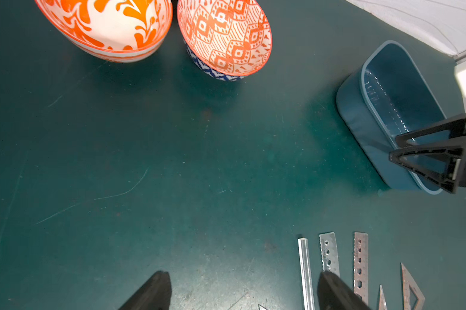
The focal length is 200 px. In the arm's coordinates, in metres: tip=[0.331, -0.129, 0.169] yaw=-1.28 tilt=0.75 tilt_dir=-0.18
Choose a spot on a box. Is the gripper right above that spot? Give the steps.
Box: pixel (351, 112)
Where the gripper would land: (194, 240)
Gap right in the picture ≈ 0.248 m
Gap up in the picture ≈ 0.185 m
Picture right, in the arm's axes = (cos(yaw), sin(yaw)) = (cos(-1.28), sin(-1.28)) = (0.287, -0.958)
Picture up, in the arm's axes = (-sin(yaw), cos(yaw)) = (0.958, 0.287)
Move = gap right × picture right + gap up × picture up = 0.248 × (0.287, -0.958) + 0.185 × (0.958, 0.287) = (0.248, -0.184) m
Goal = tip + move = (0.331, -0.129) + (0.248, -0.184) = (0.579, -0.313) m
Length of the move = √(0.248² + (-0.184)²) = 0.309 m
Lined up (within 0.02 m)? 0.309 ≥ 0.02, so no
